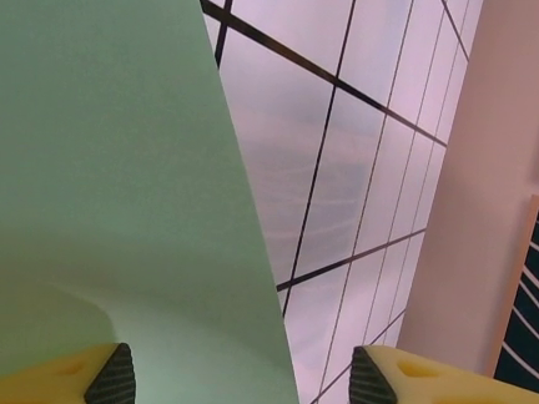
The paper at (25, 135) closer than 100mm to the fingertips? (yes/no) yes
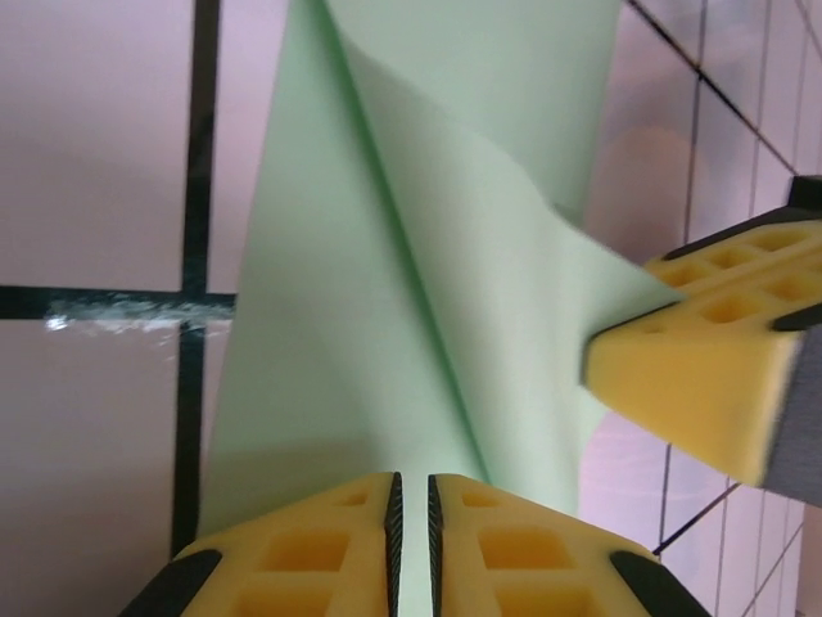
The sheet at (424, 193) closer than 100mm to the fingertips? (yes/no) yes
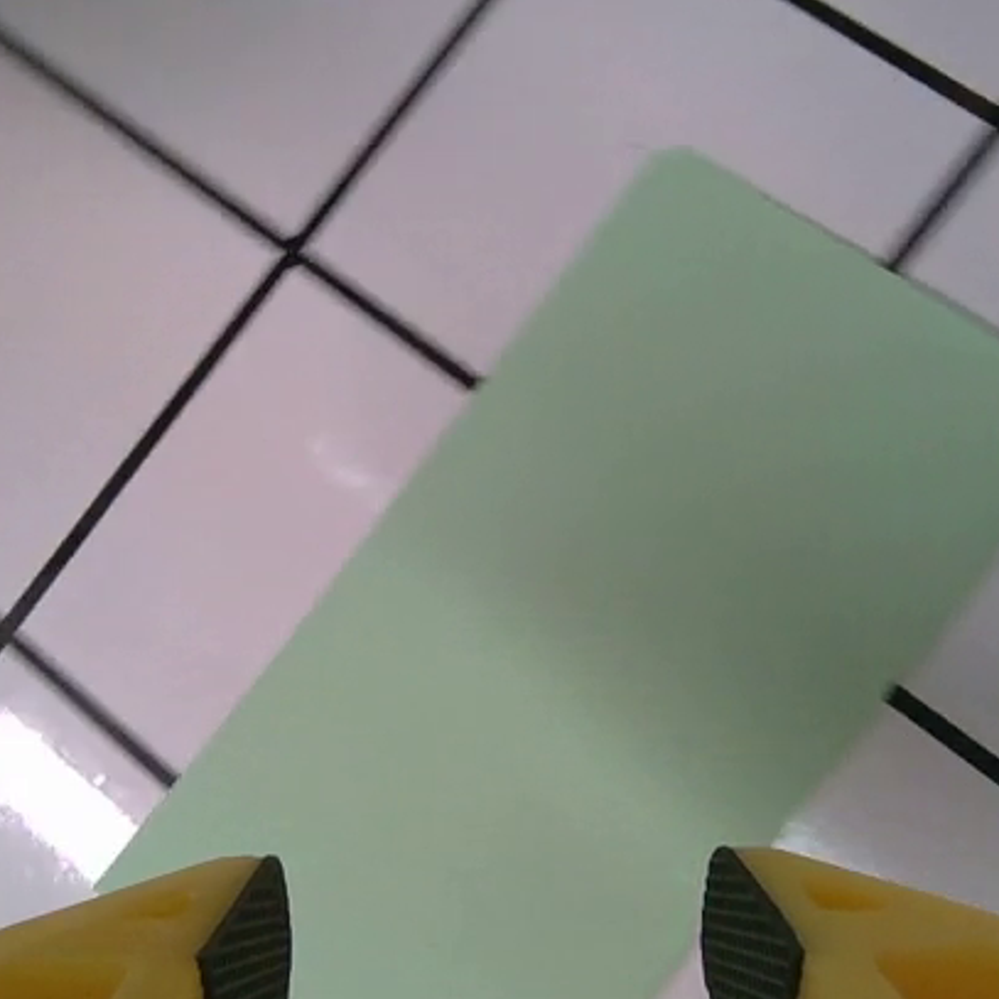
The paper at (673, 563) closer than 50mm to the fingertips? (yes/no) no
